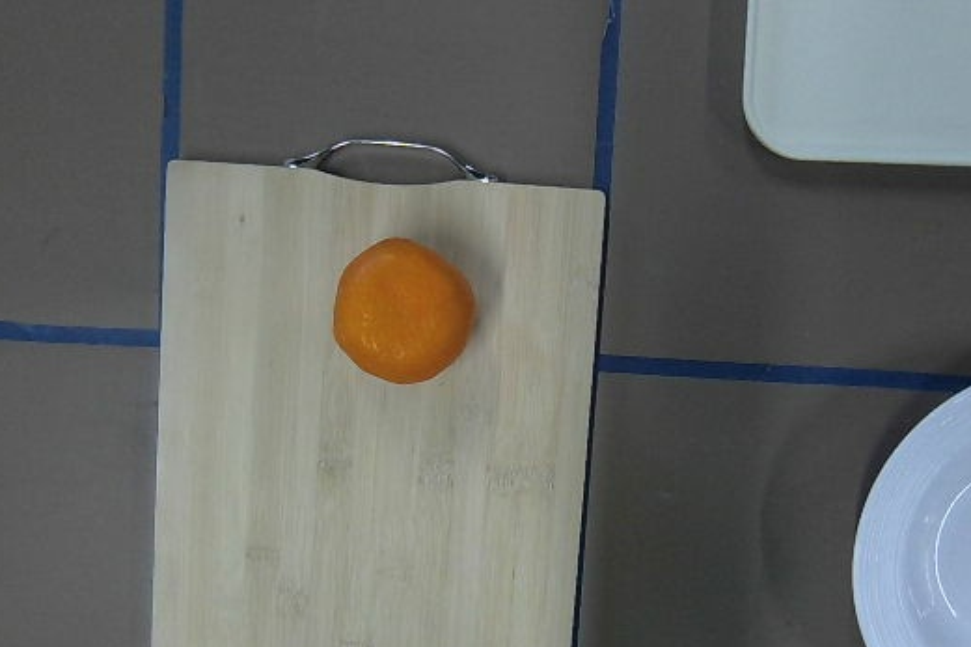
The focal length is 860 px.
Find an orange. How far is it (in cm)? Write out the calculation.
Location: (403, 310)
Edge pixels: (351, 261), (451, 361)
Span in the image = sqrt((451 - 351)**2 + (361 - 261)**2) = 141 px
Real span ~ 7.0 cm
Depth = focal length * real span / span in the image = 860 * 7.0 / 141 = 42.7 cm
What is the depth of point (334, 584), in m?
0.500
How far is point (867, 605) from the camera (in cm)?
47.7
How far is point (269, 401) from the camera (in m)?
0.492
